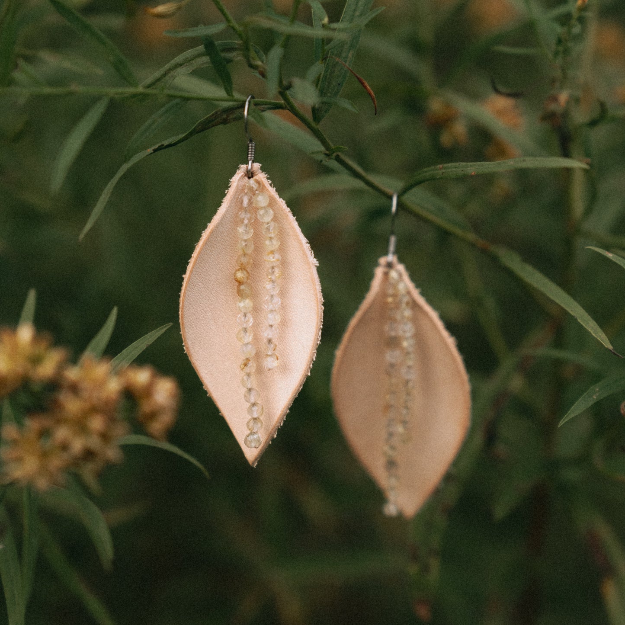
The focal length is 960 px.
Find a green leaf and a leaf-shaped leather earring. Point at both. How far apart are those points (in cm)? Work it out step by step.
Green leaf: at (172, 142), depth ≈ 20.5 cm
Leaf-shaped leather earring: at (252, 308), depth ≈ 22.2 cm
Gap across the image ≈ 3.9 cm
Depth gap = 22.2 − 20.5 = 1.7 cm
Straight-line distance = √(gap across the image² + depth gap²) = √(3.9² + 1.7²) = 4.3 cm
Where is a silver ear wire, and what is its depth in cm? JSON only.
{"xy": [249, 138], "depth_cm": 21.7}
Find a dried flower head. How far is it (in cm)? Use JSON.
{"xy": [88, 416], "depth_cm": 19.2}
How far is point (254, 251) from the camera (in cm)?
22.1
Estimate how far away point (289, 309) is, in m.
0.219
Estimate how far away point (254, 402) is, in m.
0.219
